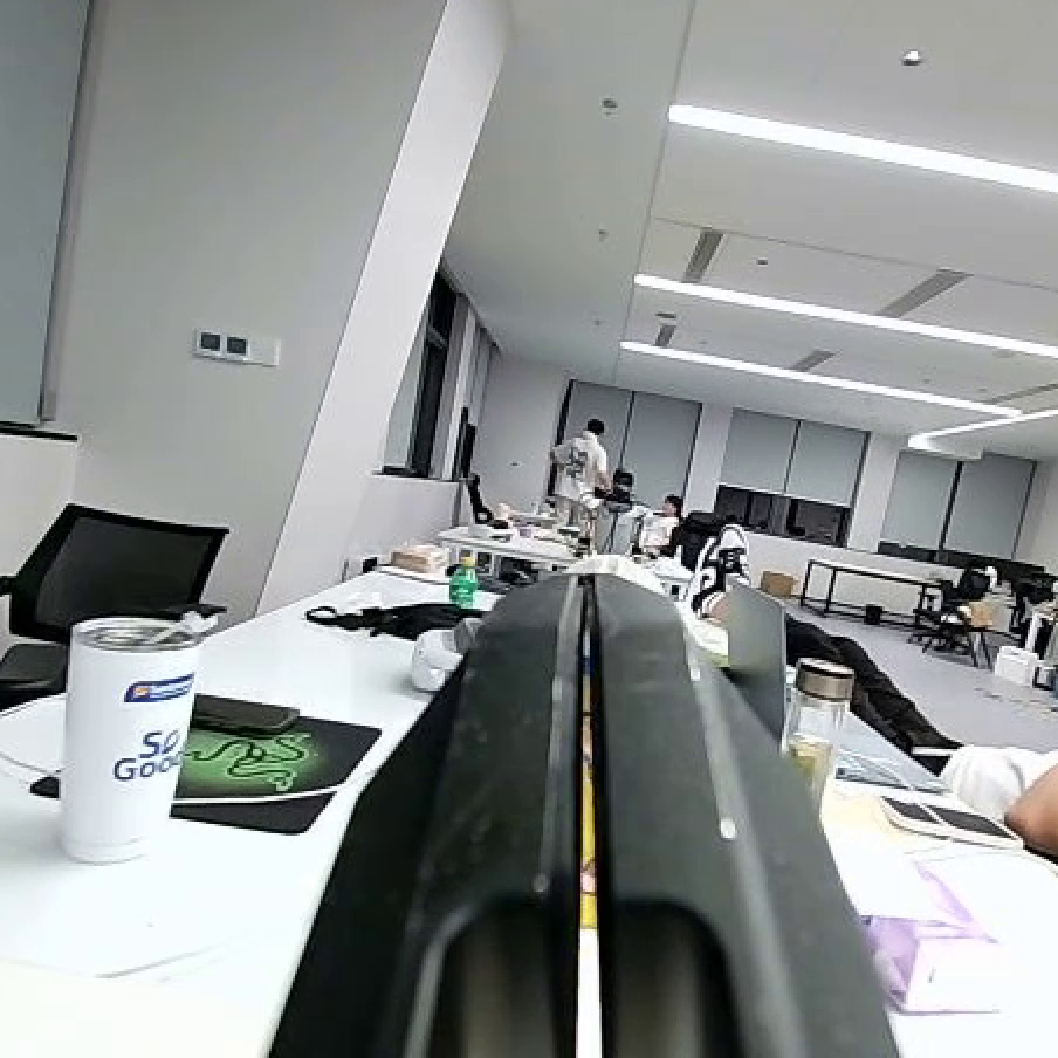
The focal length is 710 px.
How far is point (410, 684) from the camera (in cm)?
108.7
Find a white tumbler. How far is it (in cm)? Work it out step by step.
Pixel: (132, 665)
Endpoints: (114, 860), (137, 620)
Apparent size = √((137 − 114)² + (860 − 620)²) = 241 px
Actual size ≈ 17.8 cm
Depth = focal length × actual size ÷ apparent size = 710 × 17.8 ÷ 241 = 52.4 cm
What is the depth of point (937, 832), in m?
0.857
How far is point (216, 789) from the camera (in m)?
0.666
